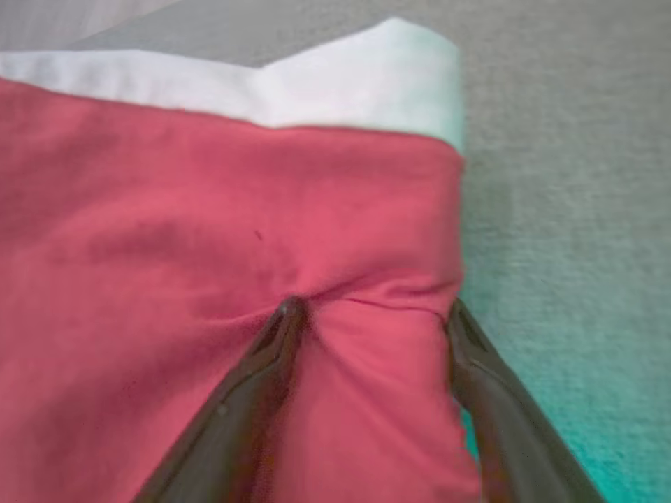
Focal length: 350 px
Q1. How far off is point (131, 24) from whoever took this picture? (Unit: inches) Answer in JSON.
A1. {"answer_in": 8.4}

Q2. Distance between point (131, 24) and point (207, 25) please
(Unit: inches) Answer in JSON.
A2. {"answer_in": 2.7}

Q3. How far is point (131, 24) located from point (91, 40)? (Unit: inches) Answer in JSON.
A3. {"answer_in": 1.3}

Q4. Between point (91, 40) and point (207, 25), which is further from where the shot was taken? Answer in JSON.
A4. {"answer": "point (91, 40)"}

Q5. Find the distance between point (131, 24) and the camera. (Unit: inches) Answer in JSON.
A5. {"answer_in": 8.4}

